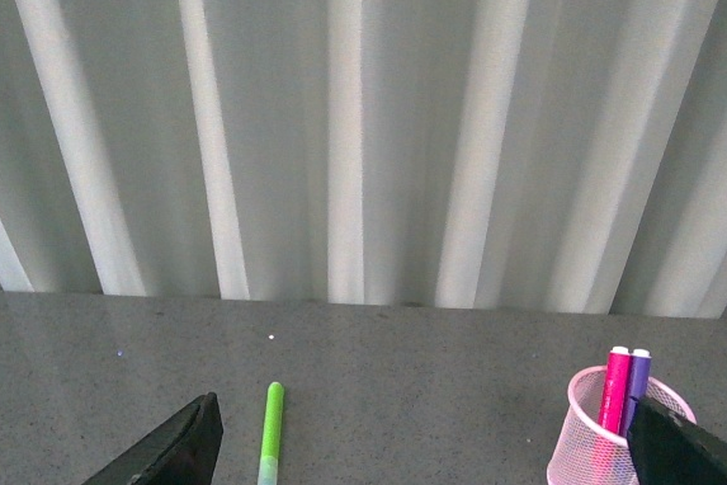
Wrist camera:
Where does the purple pen sit laterally compared with the fingertips in millimetres? Say it as you would aloud.

Right: one hundred eighty-one millimetres.

Left or right: which way must the jaws travel to line up with the lime-green marker?

Left.

What's the approach distance from the fingertips to the lime-green marker in millimetres? Say it as you would aloud.

Two hundred fifty-four millimetres.

